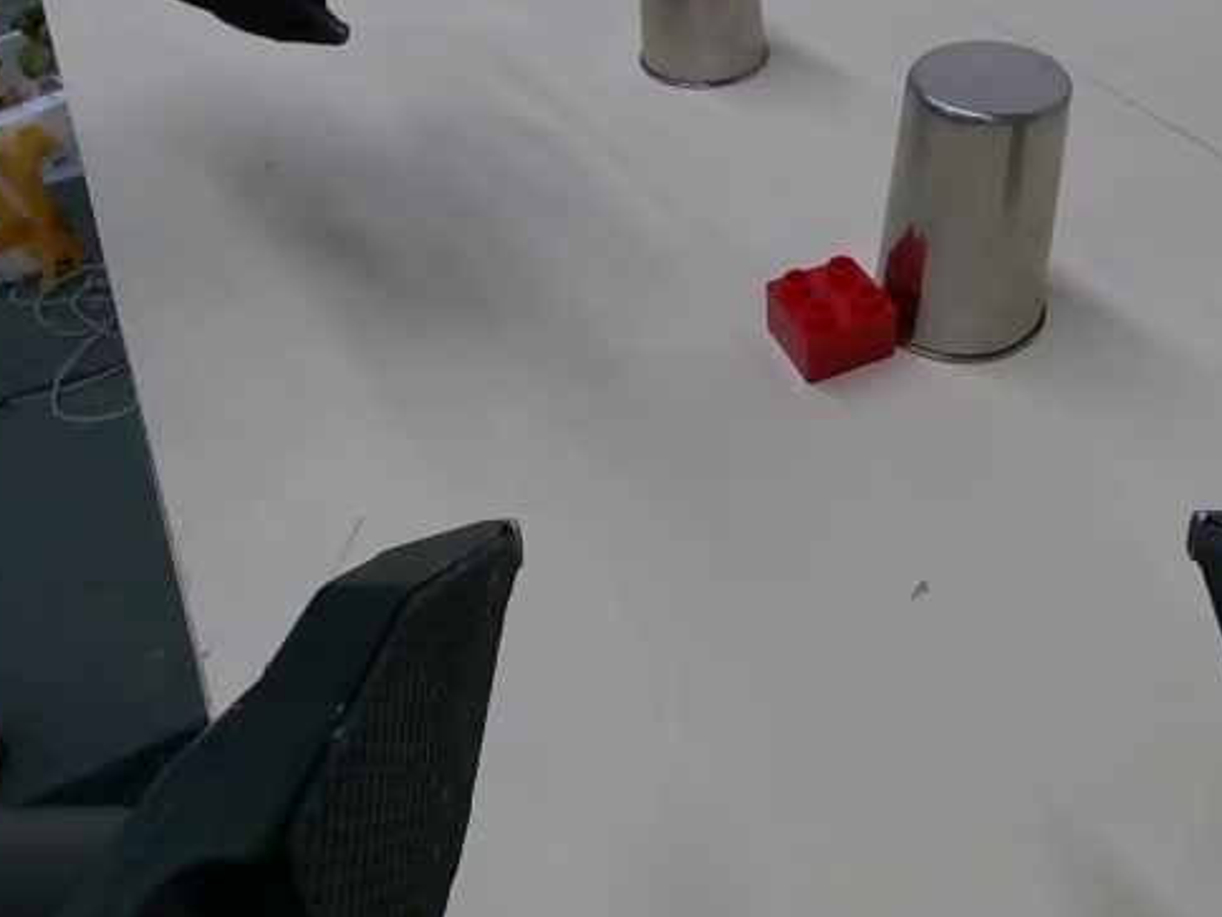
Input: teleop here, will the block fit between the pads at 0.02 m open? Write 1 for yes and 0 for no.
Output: 0
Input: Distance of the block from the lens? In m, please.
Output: 0.298 m.
